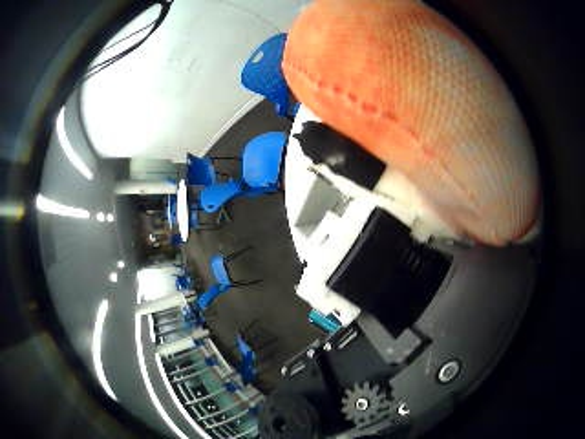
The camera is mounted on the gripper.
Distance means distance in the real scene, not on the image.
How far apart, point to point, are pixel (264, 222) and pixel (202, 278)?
About 370 centimetres apart.
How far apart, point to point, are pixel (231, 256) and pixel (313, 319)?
About 154 centimetres apart.
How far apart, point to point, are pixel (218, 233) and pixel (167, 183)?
About 331 centimetres apart.
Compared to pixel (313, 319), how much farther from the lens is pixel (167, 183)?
Depth difference is 317 centimetres.
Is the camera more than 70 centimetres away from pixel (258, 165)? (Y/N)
Y
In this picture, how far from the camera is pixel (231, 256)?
Maybe 173 centimetres.
